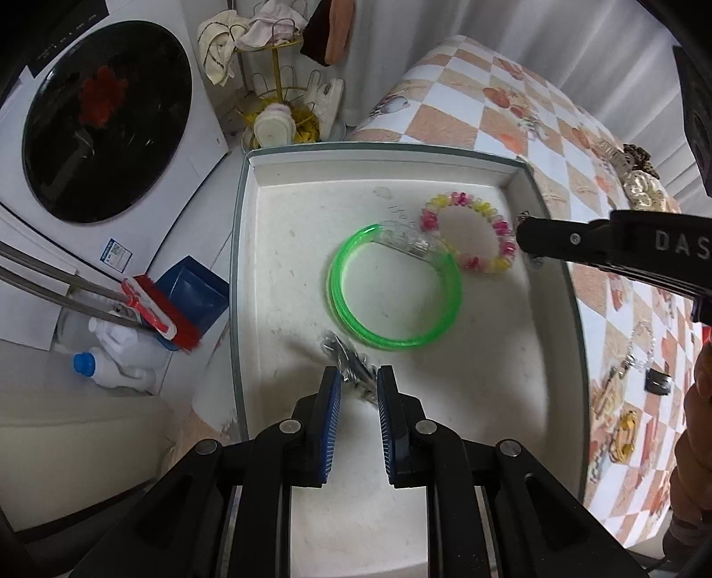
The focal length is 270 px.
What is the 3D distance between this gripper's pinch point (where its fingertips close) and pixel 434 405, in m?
0.054

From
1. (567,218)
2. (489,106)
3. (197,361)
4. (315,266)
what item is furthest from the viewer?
(197,361)

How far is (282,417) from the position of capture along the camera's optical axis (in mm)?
141

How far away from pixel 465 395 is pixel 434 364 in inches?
1.13

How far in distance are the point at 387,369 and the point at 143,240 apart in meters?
0.827

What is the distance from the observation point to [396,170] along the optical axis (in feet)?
0.584

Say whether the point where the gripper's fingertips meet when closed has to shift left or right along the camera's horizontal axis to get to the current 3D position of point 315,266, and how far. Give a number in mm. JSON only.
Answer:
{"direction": "left", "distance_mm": 26}

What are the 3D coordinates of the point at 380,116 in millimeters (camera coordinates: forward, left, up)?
(217, -20, 178)

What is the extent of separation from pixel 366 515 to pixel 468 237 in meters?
0.194

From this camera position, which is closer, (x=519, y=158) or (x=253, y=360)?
(x=253, y=360)

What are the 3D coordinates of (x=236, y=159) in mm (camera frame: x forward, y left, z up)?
(829, 448, 526)

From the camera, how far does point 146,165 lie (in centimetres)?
47.6

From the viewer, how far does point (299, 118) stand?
75.1 centimetres

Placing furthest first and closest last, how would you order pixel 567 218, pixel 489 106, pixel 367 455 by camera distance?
1. pixel 489 106
2. pixel 567 218
3. pixel 367 455

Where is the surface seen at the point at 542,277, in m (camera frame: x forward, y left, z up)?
(0.172, -0.137, 0.020)

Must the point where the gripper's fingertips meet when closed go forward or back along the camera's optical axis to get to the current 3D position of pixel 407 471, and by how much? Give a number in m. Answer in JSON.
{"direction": "back", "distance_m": 0.065}

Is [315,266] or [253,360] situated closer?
[253,360]

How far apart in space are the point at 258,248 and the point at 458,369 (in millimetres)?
144

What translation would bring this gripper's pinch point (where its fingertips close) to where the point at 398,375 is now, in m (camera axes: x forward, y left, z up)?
(0.021, -0.023, -0.006)

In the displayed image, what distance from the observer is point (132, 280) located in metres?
0.541

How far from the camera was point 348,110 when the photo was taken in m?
0.807

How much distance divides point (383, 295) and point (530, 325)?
0.363ft

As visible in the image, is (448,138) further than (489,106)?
No

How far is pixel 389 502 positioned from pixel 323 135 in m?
0.978

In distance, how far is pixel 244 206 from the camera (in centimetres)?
14.2

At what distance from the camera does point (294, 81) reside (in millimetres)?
747

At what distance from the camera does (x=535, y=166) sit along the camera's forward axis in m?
0.221
